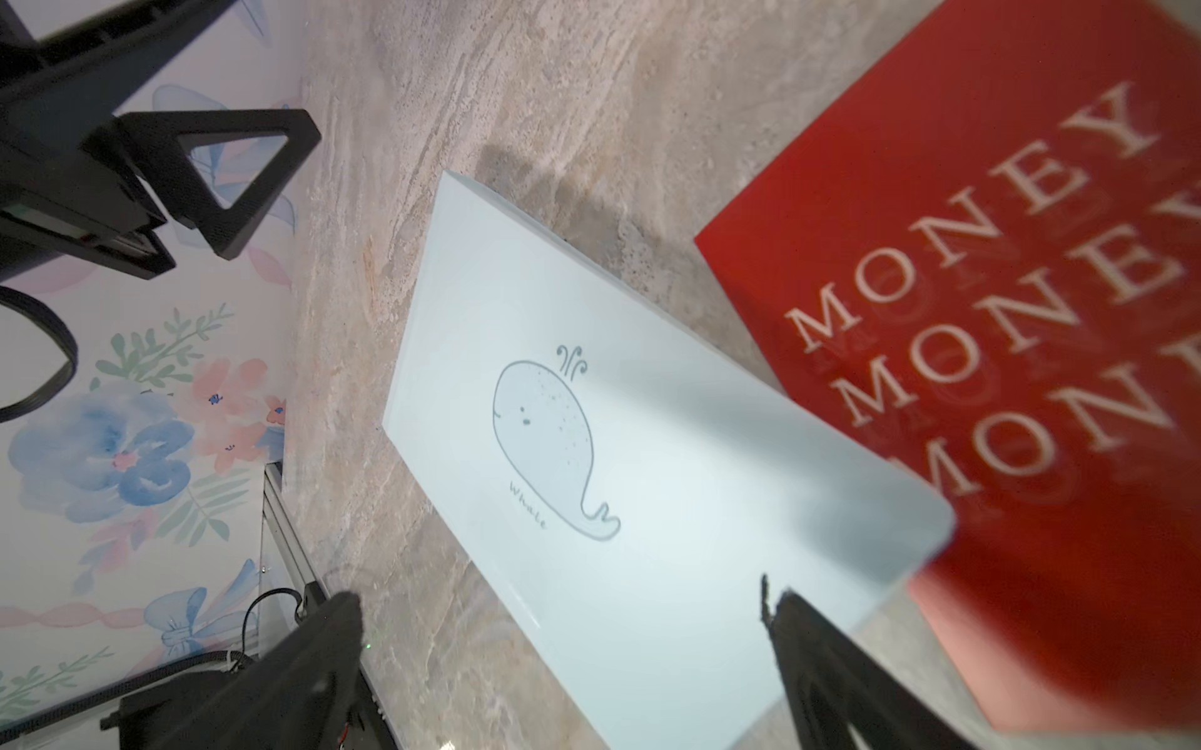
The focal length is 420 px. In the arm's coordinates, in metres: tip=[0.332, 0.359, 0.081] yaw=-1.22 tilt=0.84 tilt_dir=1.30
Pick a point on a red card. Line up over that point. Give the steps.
Red card: at (952, 261)
Going straight down, the gripper lands at: (675, 553)
Gap right in the picture: about 0.062 m
Gap up in the picture: about 0.077 m
Picture right, in the arm's axes = (cos(yaw), sin(yaw)) = (cos(-1.22), sin(-1.22)) = (0.344, -0.939)
Picture up, in the arm's axes = (-sin(yaw), cos(yaw)) = (0.939, 0.344)
Move = gap right * picture right + gap up * picture up = 0.062 * (0.344, -0.939) + 0.077 * (0.939, 0.344) = (0.094, -0.032) m
Goal = tip + move = (0.332, 0.359) + (0.094, -0.032) = (0.426, 0.327) m
Length of the move = sqrt(0.094^2 + (-0.032)^2) = 0.099 m
Lined up before moving (within 0.02 m)? 0.099 >= 0.02, so no
